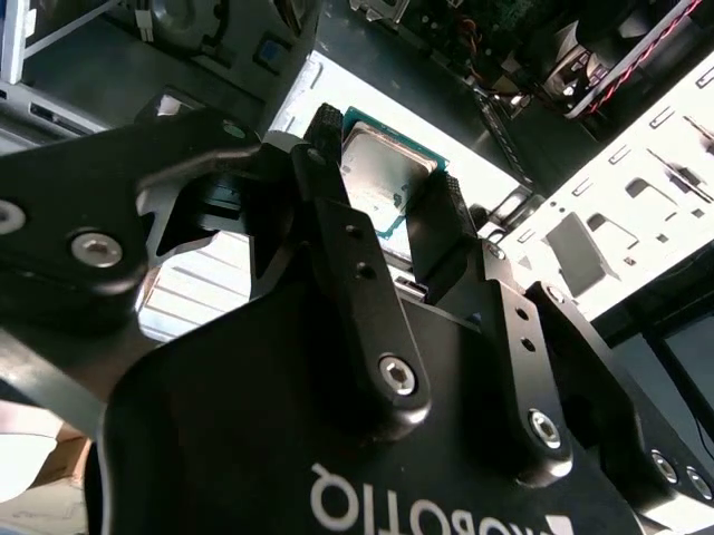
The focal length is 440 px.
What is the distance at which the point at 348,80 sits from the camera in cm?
20.1

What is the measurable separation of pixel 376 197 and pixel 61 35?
20.1cm

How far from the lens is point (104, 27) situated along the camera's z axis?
0.297m

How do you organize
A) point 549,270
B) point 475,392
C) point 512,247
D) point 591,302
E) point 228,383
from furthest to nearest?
point 549,270 > point 591,302 > point 512,247 > point 475,392 > point 228,383

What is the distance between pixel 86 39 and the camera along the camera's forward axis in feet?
0.925

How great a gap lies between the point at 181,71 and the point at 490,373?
0.325 m

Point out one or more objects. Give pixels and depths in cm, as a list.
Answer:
- cpu [378, 184]: 15.3 cm

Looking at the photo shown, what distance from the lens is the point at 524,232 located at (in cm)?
24.3

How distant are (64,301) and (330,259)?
4.3 centimetres

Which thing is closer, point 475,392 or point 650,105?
point 475,392

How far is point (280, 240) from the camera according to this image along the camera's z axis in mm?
112

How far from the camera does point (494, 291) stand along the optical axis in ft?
0.352

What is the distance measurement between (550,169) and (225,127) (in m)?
0.201

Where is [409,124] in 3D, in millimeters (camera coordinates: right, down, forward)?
(27, -69, 215)

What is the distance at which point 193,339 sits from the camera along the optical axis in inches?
2.61

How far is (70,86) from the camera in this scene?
0.254 meters

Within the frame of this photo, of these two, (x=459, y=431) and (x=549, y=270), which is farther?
(x=549, y=270)

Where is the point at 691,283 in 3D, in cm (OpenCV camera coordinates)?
(129.3, 6.8, 167.8)
